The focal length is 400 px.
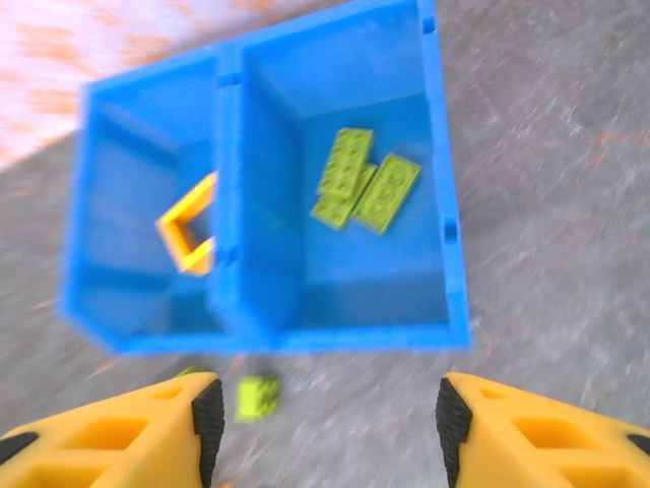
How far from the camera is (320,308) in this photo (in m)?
0.35

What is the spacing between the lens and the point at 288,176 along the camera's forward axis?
36.0 centimetres

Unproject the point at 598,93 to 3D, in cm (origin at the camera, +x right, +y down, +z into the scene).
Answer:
(21.6, -11.8, 31.5)

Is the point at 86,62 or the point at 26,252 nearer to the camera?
the point at 86,62

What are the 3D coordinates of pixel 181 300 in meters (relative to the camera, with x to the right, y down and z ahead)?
(-0.151, 0.061, 0.404)

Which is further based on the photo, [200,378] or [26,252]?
[26,252]

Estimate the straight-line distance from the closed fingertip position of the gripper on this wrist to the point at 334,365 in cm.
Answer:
25.9

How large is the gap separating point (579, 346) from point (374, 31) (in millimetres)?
273

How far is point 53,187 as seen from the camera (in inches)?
20.08

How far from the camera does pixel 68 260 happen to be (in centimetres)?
31.9

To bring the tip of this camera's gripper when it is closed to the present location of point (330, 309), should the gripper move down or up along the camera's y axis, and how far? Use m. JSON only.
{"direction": "down", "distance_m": 0.025}

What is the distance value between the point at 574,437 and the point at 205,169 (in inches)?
16.35

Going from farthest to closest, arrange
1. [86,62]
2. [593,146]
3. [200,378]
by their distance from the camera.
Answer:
1. [86,62]
2. [593,146]
3. [200,378]

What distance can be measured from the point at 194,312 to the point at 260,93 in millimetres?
220

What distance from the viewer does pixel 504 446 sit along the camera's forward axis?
0.06 metres

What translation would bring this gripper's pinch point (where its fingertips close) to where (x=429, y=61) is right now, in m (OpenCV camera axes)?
(0.062, -0.147, 0.154)

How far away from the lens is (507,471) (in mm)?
62

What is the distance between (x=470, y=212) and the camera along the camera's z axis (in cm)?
33.0

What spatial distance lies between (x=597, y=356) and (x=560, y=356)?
24mm

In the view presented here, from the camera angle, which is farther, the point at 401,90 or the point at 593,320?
the point at 401,90

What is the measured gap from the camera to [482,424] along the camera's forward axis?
0.07 meters

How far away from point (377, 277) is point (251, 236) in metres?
0.12

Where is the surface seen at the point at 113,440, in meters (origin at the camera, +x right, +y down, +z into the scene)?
(-0.039, 0.036, 0.071)

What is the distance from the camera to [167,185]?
0.43 metres

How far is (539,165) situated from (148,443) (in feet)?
1.11

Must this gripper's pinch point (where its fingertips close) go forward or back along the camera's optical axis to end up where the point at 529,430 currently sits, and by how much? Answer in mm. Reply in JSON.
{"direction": "back", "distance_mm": 25}

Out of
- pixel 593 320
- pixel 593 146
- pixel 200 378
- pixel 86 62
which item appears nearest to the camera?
pixel 200 378
